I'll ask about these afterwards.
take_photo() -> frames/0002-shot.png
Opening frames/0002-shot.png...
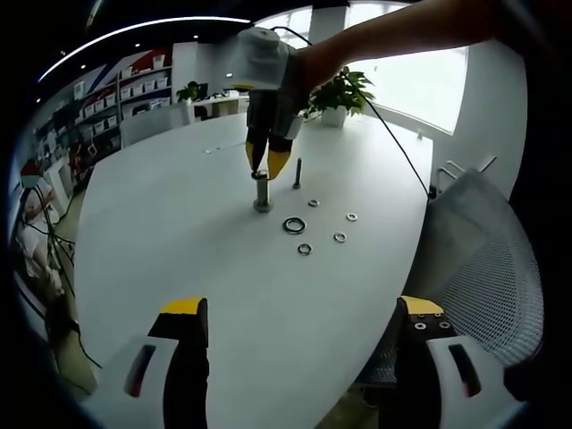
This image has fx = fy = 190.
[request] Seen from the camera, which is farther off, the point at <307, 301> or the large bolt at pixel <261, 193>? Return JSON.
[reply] {"value": "large bolt at pixel <261, 193>"}
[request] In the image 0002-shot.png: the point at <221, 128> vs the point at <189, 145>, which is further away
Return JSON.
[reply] {"value": "point at <221, 128>"}
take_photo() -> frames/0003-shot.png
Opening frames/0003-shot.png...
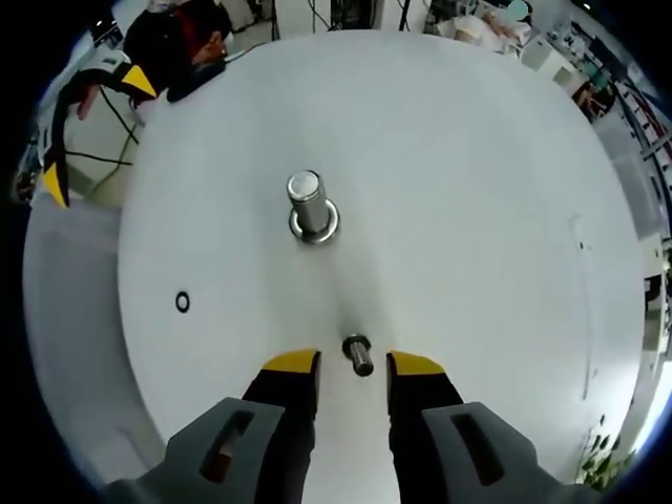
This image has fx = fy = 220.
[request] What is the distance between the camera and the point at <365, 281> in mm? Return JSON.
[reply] {"value_mm": 164}
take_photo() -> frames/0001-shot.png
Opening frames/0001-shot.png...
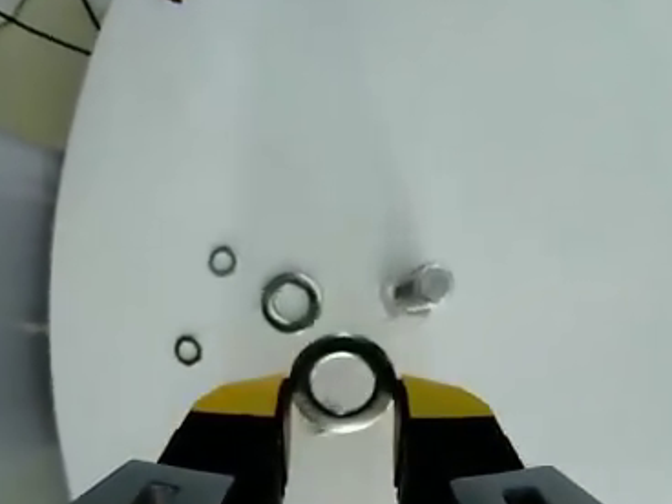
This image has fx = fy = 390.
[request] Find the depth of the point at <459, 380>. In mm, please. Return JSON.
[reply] {"value_mm": 211}
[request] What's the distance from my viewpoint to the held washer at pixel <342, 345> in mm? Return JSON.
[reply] {"value_mm": 130}
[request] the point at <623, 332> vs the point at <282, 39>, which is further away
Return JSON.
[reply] {"value": "point at <282, 39>"}
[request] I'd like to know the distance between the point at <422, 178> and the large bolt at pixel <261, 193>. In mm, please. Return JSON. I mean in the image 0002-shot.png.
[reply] {"value_mm": 537}
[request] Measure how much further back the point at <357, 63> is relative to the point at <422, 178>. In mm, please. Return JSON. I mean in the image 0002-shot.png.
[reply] {"value_mm": 1404}
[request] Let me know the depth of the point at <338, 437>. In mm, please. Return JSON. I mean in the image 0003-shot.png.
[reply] {"value_mm": 138}
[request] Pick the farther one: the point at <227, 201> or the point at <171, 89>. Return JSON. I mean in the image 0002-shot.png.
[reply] {"value": "point at <171, 89>"}
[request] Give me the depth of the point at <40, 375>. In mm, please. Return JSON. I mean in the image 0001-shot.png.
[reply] {"value_mm": 220}
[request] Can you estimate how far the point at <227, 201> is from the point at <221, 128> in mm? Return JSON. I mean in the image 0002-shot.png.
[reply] {"value_mm": 639}
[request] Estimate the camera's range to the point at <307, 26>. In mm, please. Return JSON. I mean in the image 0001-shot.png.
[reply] {"value_mm": 255}
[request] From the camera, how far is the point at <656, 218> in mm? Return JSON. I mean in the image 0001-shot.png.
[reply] {"value_mm": 224}
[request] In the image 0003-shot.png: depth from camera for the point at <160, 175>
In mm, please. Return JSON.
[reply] {"value_mm": 184}
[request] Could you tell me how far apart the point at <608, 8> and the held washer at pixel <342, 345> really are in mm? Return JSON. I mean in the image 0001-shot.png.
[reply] {"value_mm": 407}
